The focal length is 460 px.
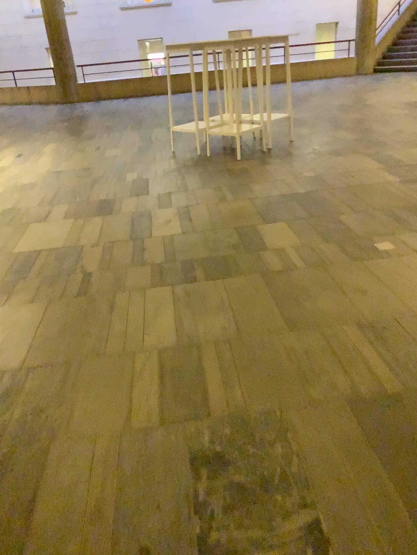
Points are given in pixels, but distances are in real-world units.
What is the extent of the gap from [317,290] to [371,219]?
1118mm

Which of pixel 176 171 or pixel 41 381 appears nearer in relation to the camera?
pixel 41 381

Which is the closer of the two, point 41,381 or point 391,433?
point 391,433

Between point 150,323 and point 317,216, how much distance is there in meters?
1.66

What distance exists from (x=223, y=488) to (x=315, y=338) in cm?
83

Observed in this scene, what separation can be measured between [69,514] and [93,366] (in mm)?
693

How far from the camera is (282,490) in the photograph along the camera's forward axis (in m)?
1.33

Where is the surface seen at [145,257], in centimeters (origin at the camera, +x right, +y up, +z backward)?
(-39, 9, -291)

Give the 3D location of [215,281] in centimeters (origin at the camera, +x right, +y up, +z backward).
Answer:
(4, -6, -254)

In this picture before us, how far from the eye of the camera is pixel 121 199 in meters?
4.08

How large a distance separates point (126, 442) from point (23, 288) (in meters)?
1.46

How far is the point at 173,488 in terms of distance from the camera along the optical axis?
1370 mm

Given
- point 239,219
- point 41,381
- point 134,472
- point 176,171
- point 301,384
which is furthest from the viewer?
point 176,171

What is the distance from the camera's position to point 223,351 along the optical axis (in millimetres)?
1957

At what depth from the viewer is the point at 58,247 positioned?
10.5 feet

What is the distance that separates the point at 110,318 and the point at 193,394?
2.42 feet

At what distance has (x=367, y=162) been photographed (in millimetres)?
4496

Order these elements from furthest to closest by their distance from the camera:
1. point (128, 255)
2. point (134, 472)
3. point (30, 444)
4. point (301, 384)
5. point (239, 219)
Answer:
point (239, 219)
point (128, 255)
point (301, 384)
point (30, 444)
point (134, 472)

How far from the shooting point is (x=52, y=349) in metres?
2.08

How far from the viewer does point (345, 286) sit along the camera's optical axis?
2365 millimetres

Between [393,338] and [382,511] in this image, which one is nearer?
[382,511]

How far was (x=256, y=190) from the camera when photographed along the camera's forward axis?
400 cm

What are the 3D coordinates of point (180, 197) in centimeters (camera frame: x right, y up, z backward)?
(-24, 64, -399)
